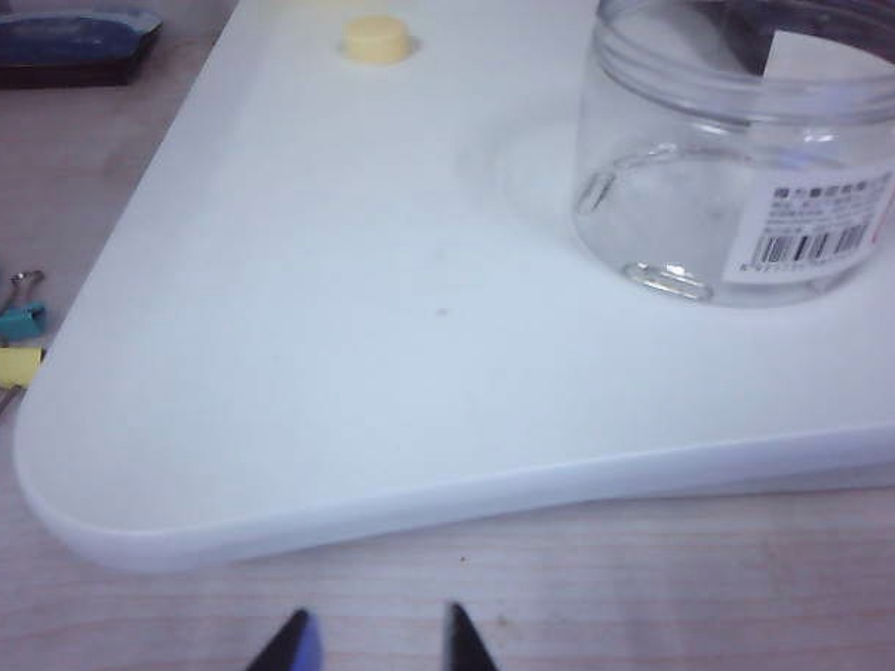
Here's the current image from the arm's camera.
Operator: To get the tool pointing straight at the yellow round cap, which way do I go and by how much (centimeters)?
Robot: Left: 3.0 cm; up: 5.6 cm.
Operator: What is the depth gap between the gripper fingertips and the yellow clip located at column 6, row 366, along the approach direction only (centimeters)?
Robot: Around 17.2 cm.
Operator: How far does the yellow round cap lie from the point of view of this shot (centimeters)?
Robot: Around 33.3 cm.
Operator: In which direction and by how much should the end effector translate sideways to align with the yellow clip located at column 6, row 366 (centimeters)?
Robot: Left: 17.2 cm.
